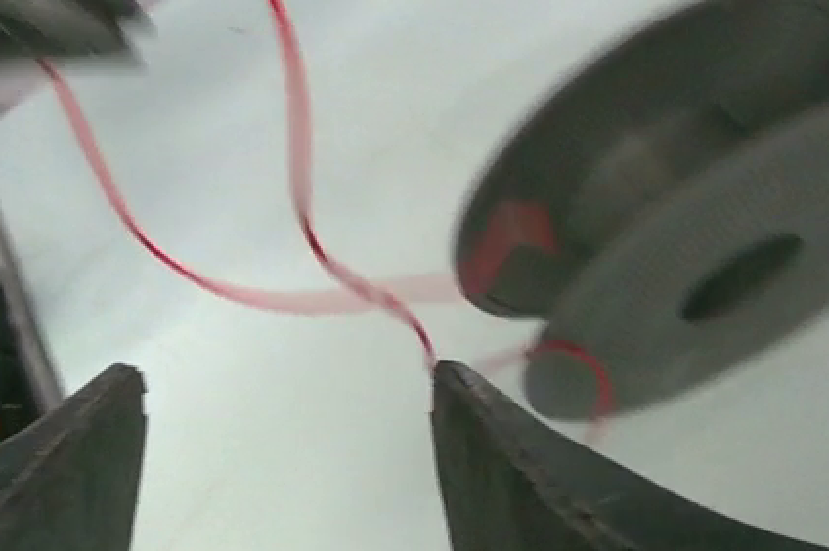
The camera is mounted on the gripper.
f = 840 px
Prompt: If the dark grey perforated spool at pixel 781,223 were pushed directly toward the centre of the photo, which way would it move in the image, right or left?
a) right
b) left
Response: b) left

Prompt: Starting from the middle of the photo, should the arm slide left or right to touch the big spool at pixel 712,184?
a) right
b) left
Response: a) right

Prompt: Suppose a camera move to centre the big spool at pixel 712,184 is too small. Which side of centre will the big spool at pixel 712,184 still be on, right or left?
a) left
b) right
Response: b) right

